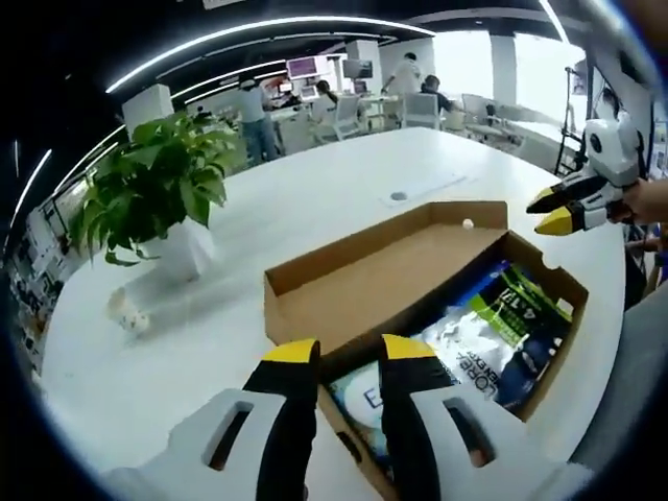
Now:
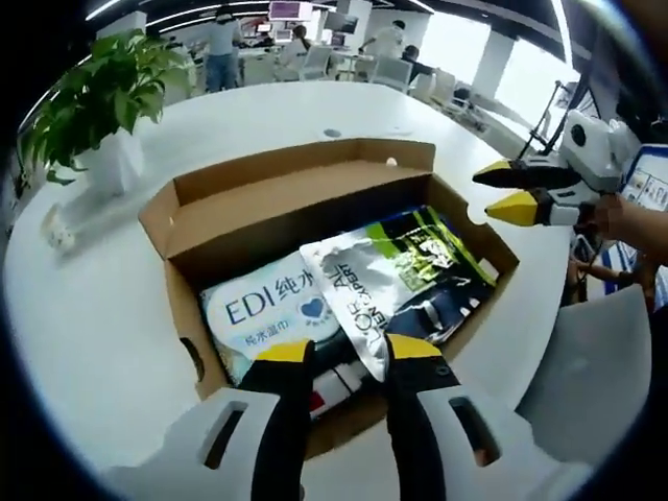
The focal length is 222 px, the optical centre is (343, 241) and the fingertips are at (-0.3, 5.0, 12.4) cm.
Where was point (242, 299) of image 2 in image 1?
[377, 385]
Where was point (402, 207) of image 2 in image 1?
[488, 267]
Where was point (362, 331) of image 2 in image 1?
[482, 390]
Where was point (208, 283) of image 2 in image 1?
[337, 374]
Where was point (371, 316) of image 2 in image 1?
[486, 377]
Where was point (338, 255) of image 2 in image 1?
[453, 332]
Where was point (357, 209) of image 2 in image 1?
[457, 284]
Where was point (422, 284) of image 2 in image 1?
[519, 339]
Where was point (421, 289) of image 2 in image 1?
[518, 343]
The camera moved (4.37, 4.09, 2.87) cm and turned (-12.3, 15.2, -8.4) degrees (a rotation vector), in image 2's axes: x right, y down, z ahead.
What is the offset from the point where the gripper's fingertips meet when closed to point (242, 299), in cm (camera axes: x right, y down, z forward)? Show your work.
In image 1: (377, 385)
Lens distortion: too large to triangulate
Depth by eye ≈ 14.7 cm
Right of the camera ≈ -7.4 cm
Down from the camera ≈ 4.2 cm
Offset = (right, down, depth) − fingertips = (-7.4, 4.2, 14.7) − (-0.3, 5.0, 12.4) = (-7.1, -0.8, 2.3) cm
Would the fingertips close on that exact spot? no
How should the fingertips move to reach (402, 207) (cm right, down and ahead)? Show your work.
In image 1: (488, 267)
Lens distortion: too large to triangulate
Depth by eye ≈ 25.7 cm
Right of the camera ≈ 7.0 cm
Down from the camera ≈ -4.2 cm
Offset = (right, down, depth) − fingertips = (7.0, -4.2, 25.7) − (-0.3, 5.0, 12.4) = (7.3, -9.2, 13.3) cm
Would the fingertips close on that exact spot? no
